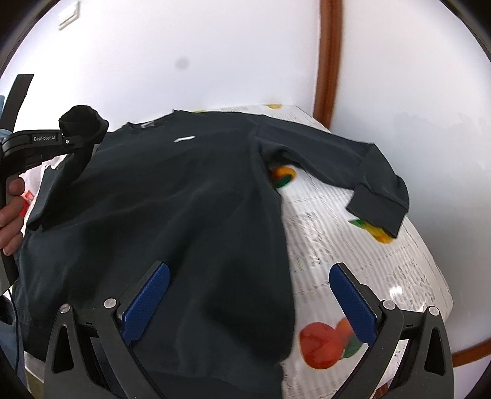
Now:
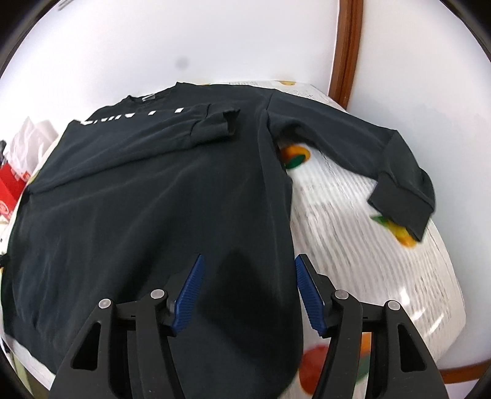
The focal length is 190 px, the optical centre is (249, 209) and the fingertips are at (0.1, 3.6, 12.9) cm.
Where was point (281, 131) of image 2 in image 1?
[271, 156]
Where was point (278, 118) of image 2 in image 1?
[268, 145]
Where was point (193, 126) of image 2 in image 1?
[192, 153]
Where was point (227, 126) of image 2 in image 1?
[224, 153]
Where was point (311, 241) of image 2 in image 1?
[299, 243]
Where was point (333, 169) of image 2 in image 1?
[316, 185]
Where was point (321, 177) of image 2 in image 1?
[306, 192]
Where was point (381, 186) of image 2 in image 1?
[358, 195]
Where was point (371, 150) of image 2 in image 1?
[349, 164]
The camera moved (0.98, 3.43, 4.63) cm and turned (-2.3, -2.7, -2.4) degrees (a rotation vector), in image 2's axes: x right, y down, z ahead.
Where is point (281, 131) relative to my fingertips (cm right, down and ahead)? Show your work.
Same point in image 1: (271, 156)
Lens distortion: too large to triangulate
Depth by eye ≈ 24.2 cm
Right of the camera ≈ 4.4 cm
Down from the camera ≈ -10.7 cm
Offset = (right, down, depth) - fingertips = (4.4, -10.7, 24.2) - (0.1, 3.6, 12.9) = (4.3, -14.3, 11.3) cm
Between the fingers? no
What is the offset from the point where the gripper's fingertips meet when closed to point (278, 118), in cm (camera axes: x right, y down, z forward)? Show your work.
Same point in image 1: (268, 145)
Lens distortion: too large to triangulate
Depth by eye ≈ 24.9 cm
Right of the camera ≈ 4.2 cm
Down from the camera ≈ -13.0 cm
Offset = (right, down, depth) - fingertips = (4.2, -13.0, 24.9) - (0.1, 3.6, 12.9) = (4.1, -16.6, 12.0) cm
Between the fingers? no
